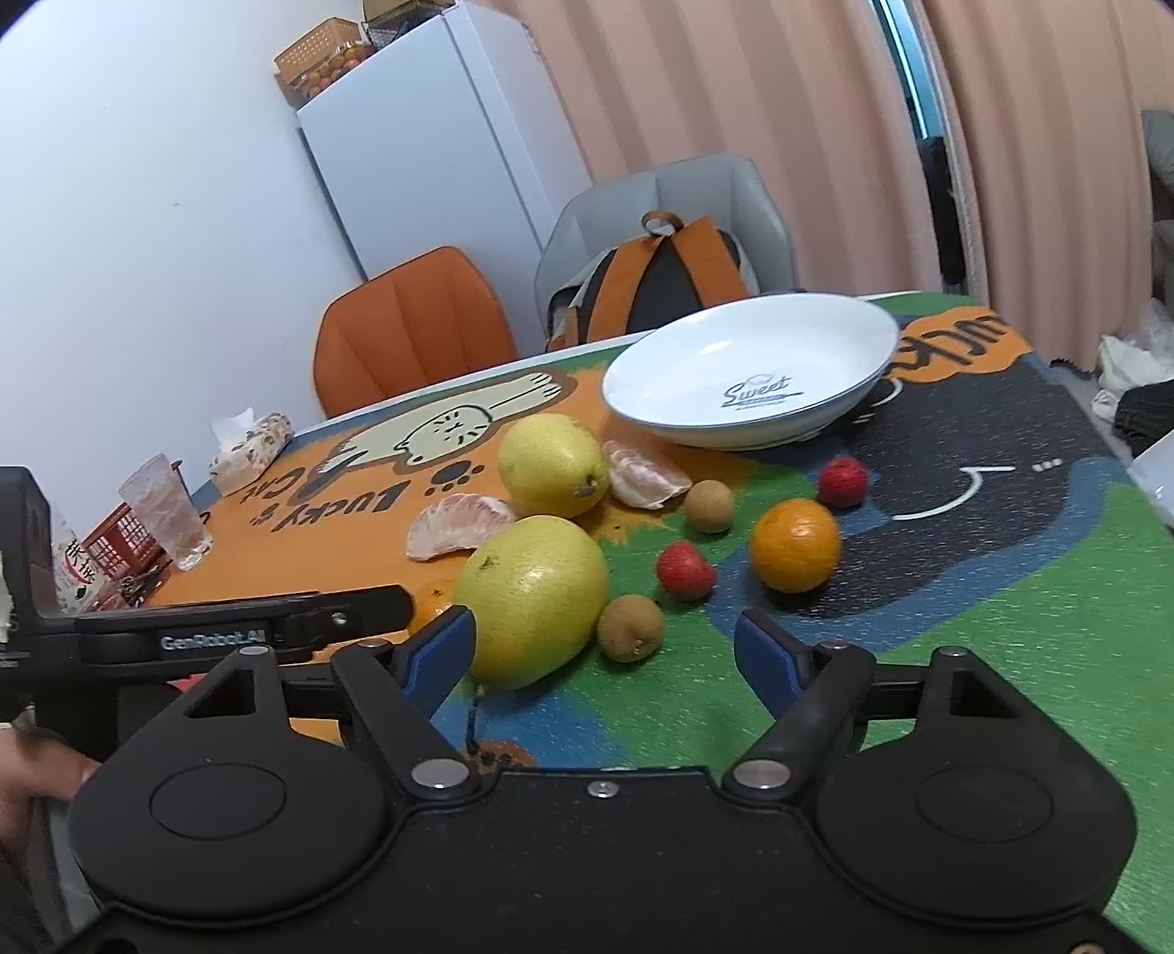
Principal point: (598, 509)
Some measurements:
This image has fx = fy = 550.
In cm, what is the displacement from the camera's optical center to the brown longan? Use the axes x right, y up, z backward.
(1.1, -5.7, -21.3)
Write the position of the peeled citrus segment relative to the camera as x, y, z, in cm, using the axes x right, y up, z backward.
(2.3, 0.4, -29.7)
